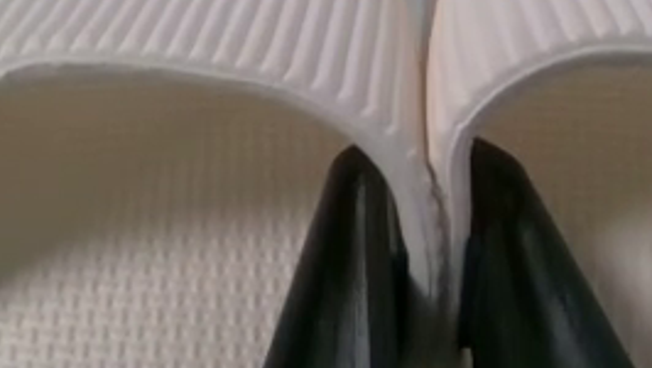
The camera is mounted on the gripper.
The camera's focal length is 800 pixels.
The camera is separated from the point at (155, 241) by 0.142 m.
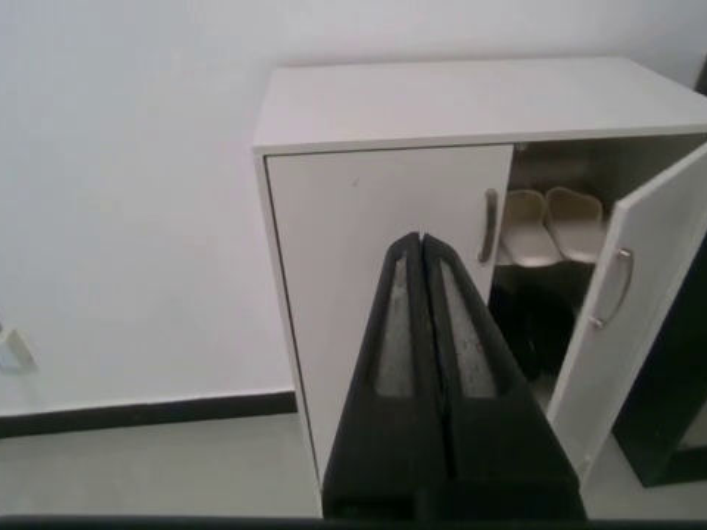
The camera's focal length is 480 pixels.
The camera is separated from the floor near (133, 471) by 1.133 m.
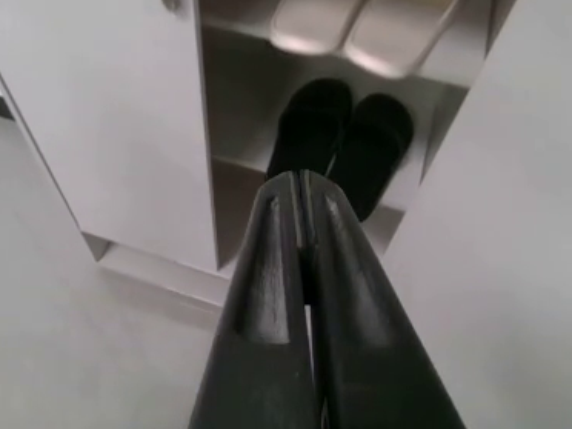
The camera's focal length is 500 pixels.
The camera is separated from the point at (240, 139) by 0.755 m.
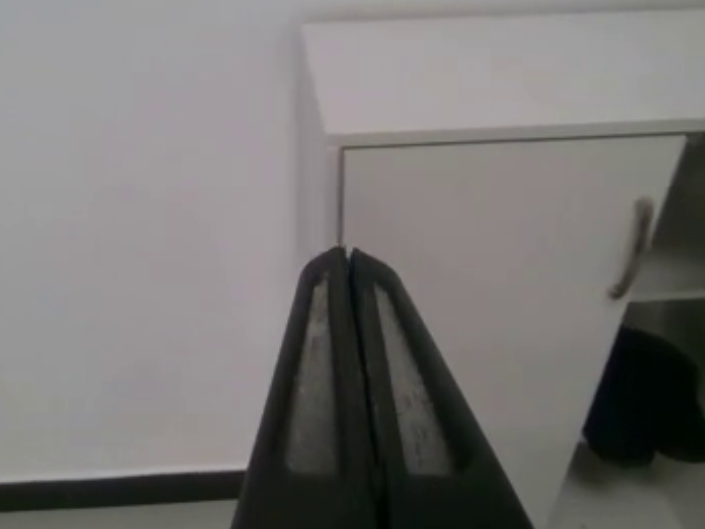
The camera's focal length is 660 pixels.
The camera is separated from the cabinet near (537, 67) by 0.624 m.
